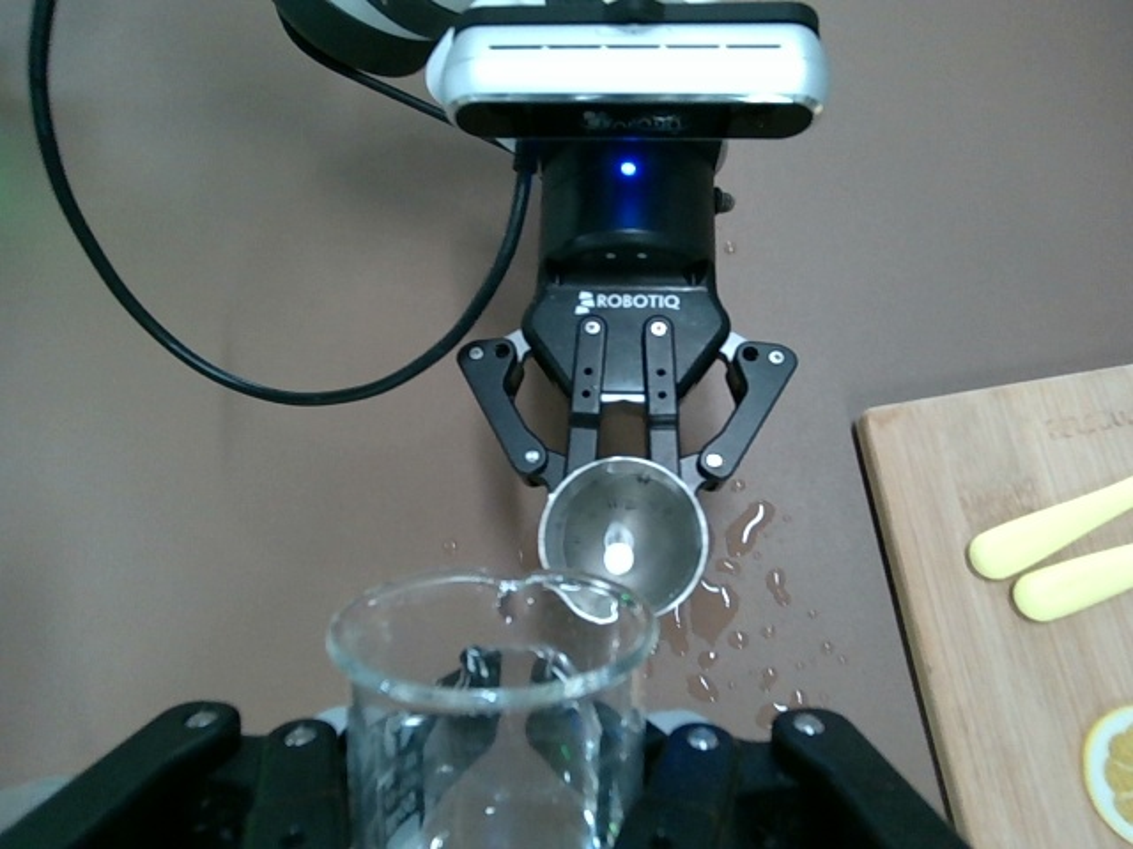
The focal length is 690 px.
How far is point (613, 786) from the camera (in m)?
0.10
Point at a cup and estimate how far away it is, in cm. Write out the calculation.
Position in the image: (498, 720)
Endpoints: (349, 710), (643, 710)
Span in pixels = 643 - 349 = 294 px
Real span: about 4.9 cm
Depth = focal length * real span / span in pixels = 690 * 4.9 / 294 = 11.5 cm
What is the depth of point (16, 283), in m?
0.47
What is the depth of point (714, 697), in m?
0.34
